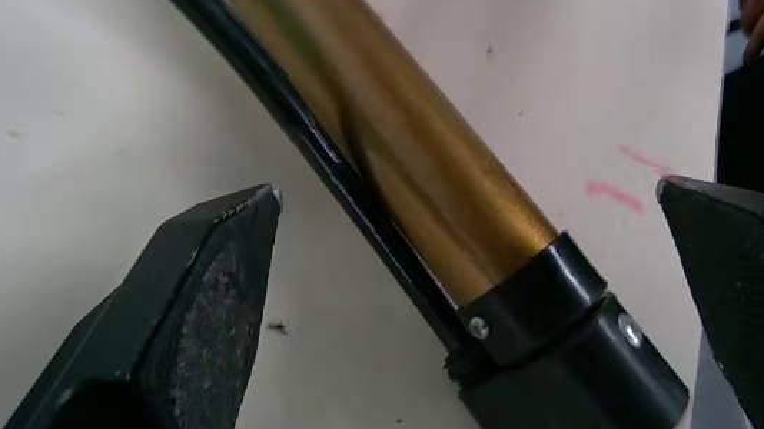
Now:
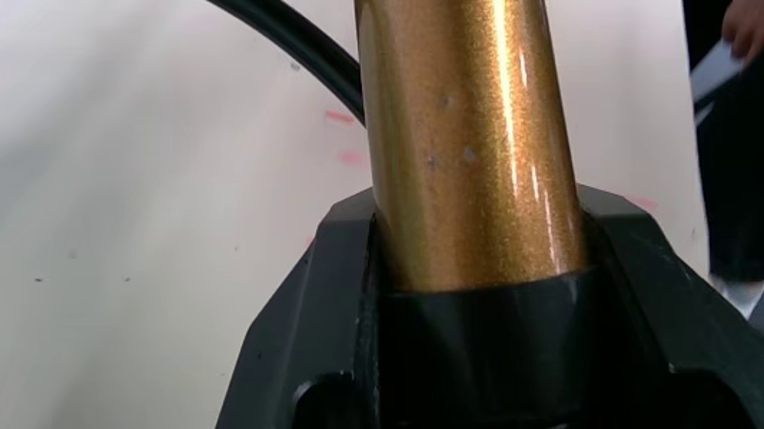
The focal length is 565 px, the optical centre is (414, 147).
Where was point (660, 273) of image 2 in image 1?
on the gripper
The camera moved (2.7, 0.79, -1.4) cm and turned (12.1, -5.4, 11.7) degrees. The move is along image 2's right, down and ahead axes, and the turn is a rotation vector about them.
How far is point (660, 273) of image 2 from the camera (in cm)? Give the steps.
In image 1: it moves with the camera, so can't triangulate
Estimated depth ≈ 6.4 cm
